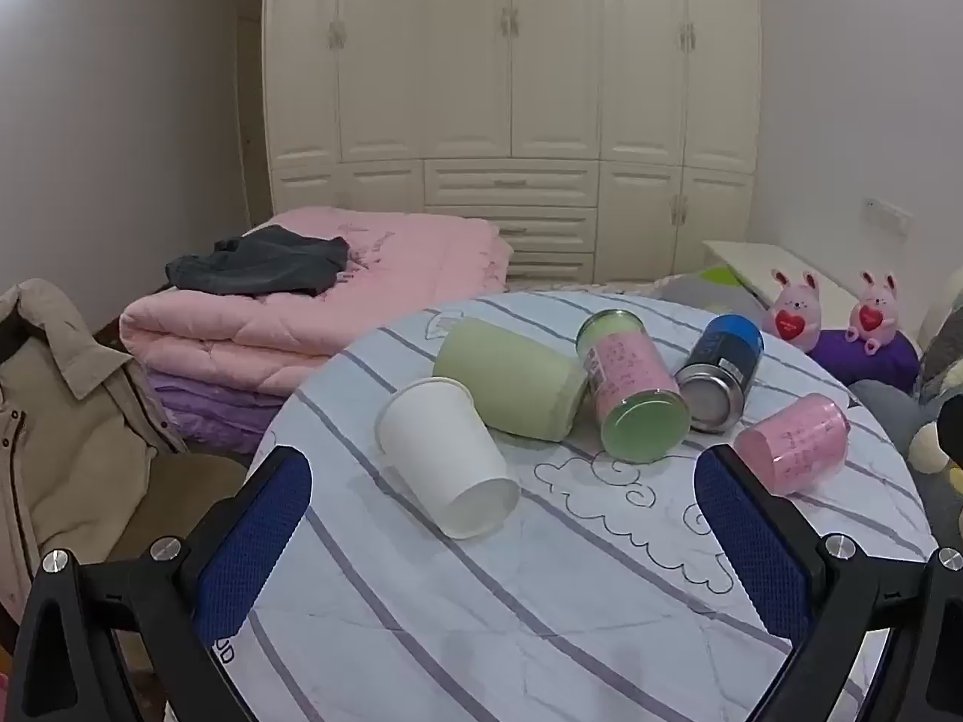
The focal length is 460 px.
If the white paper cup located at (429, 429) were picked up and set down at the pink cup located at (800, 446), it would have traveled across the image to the right.
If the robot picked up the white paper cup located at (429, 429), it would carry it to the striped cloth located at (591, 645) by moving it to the right in the frame.
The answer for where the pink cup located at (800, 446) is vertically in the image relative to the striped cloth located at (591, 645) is up.
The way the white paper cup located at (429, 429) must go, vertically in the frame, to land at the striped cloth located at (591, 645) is down.
